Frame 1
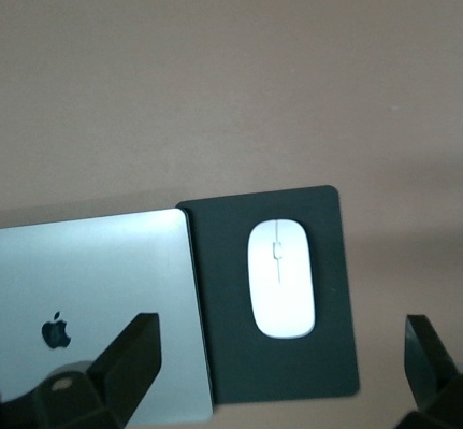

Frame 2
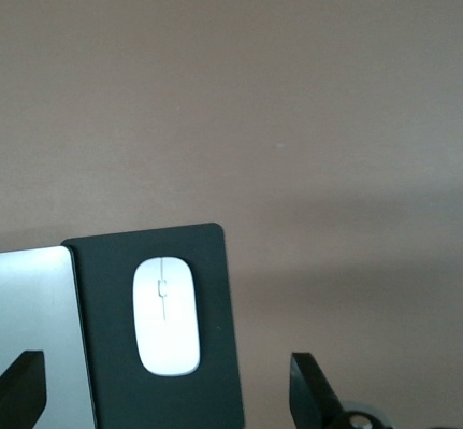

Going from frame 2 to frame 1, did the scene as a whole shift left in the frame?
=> no
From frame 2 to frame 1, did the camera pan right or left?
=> left
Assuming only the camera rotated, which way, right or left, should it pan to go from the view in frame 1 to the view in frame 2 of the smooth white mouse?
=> right
